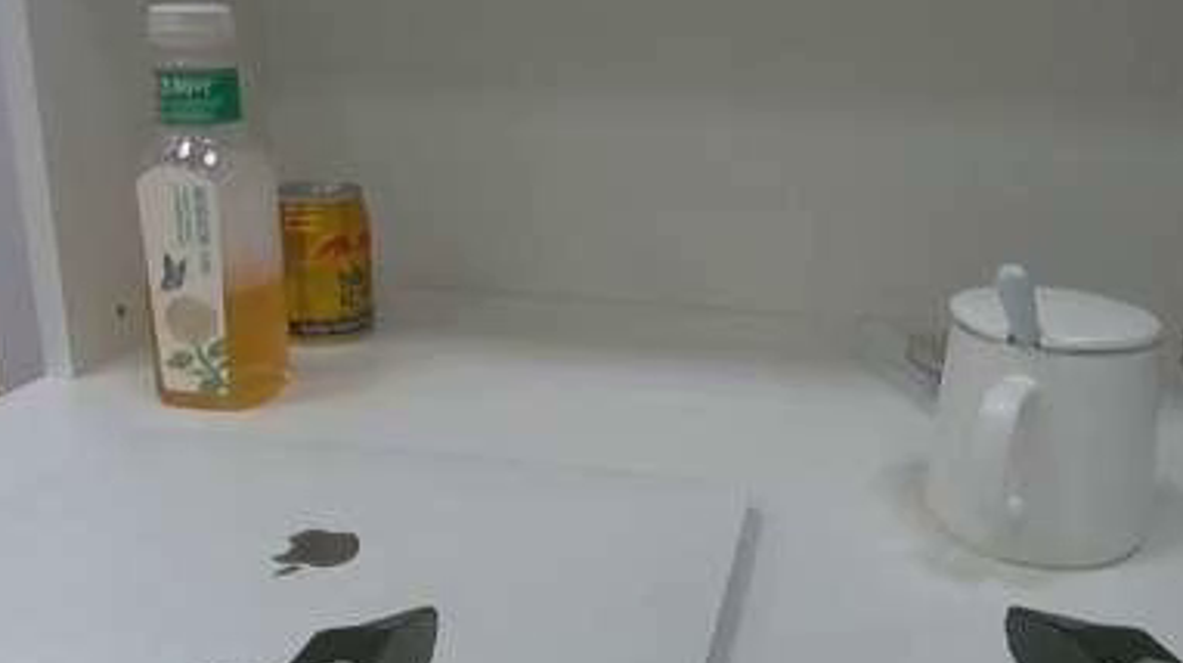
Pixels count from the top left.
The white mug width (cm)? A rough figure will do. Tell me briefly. I'd say 8 cm.
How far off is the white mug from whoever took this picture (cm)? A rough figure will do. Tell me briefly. Roughly 47 cm from the viewpoint.
